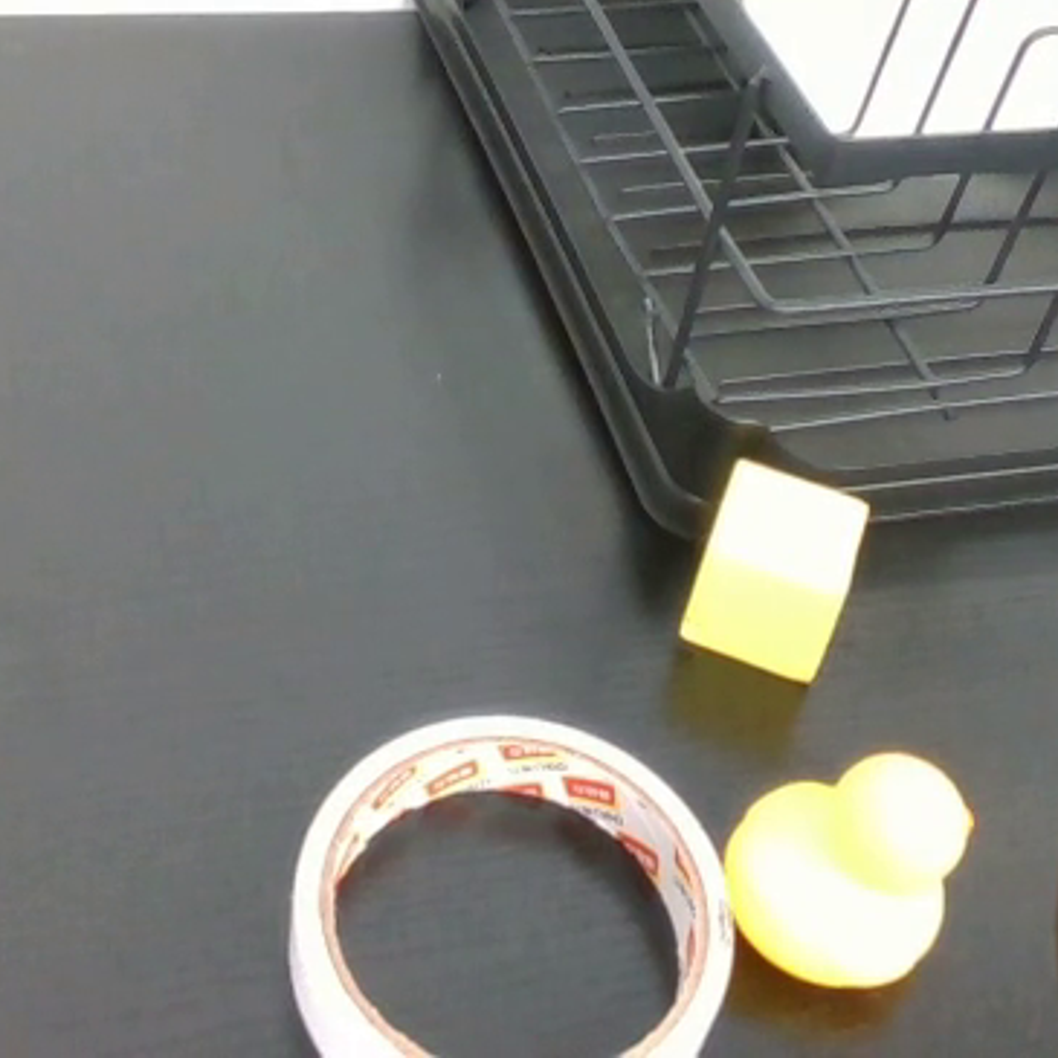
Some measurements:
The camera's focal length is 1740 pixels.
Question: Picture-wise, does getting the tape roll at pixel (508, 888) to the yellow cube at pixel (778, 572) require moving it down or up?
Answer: Up.

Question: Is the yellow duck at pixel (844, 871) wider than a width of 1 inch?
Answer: Yes.

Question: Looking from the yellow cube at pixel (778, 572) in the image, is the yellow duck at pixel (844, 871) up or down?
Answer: Down.

